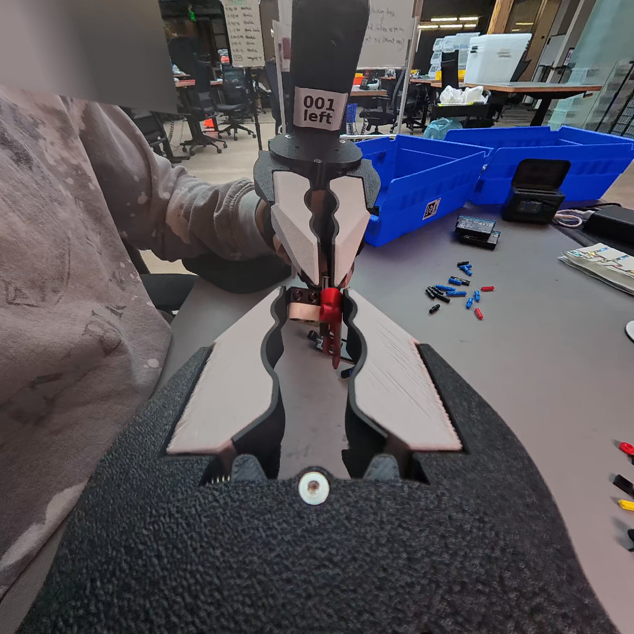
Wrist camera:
Camera-to-pixel (19,136) range? -> 0.185 m
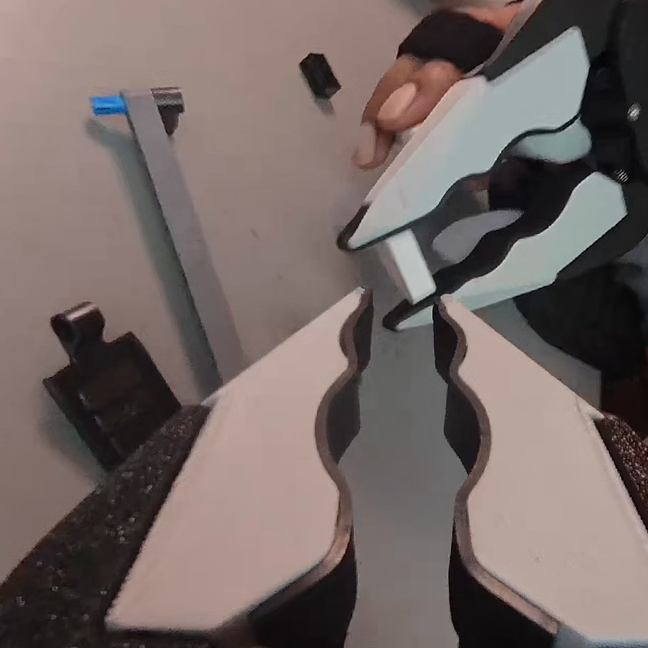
Camera-to-pixel (182,490) range? -> 0.083 m
